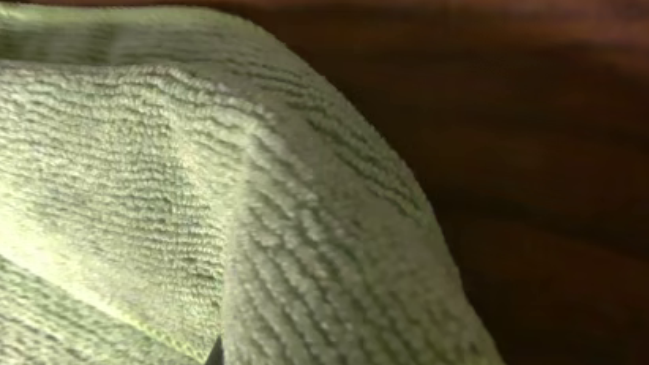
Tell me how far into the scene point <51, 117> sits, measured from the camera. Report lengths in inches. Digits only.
4.7

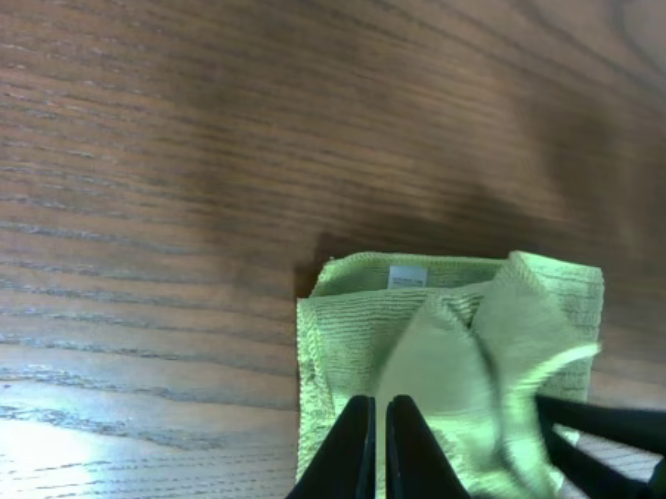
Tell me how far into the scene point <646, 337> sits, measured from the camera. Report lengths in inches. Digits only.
11.6

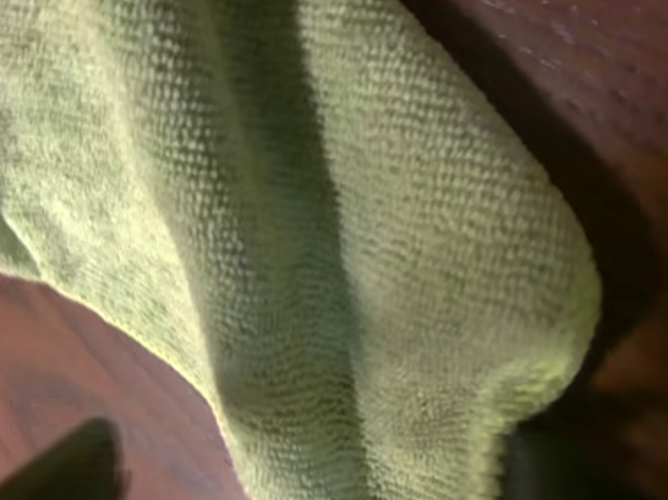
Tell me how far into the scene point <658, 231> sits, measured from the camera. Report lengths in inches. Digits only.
3.2

